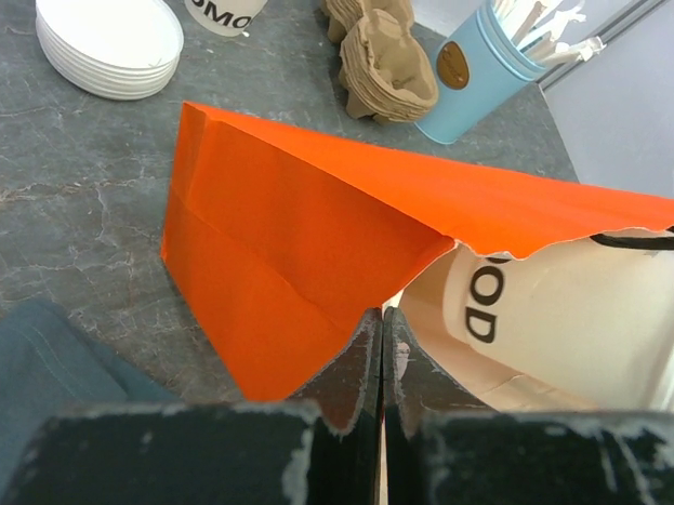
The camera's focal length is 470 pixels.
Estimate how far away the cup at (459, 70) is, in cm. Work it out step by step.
Actual size ≈ 9.5 cm
Endpoints: (440, 47), (491, 110)
Size in the image = √((491 − 440)² + (110 − 47)²) = 81 px
Depth = focal length × actual size ÷ size in the image = 470 × 9.5 ÷ 81 = 55.1 cm
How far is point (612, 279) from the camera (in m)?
0.193
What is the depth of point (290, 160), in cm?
19.2
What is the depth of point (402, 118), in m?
0.512
